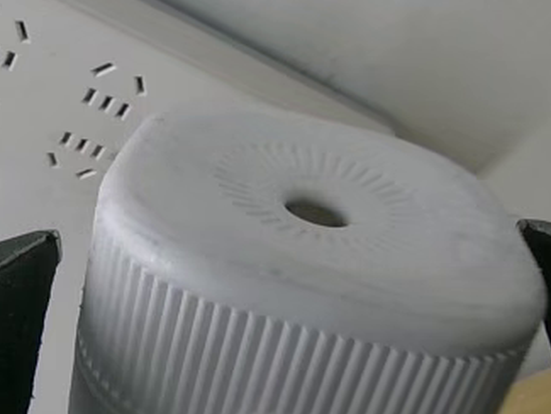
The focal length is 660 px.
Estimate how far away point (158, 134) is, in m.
0.098
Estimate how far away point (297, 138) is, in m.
0.108
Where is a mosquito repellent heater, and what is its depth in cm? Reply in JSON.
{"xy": [304, 319], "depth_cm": 6.7}
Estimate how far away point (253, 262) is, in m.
0.070
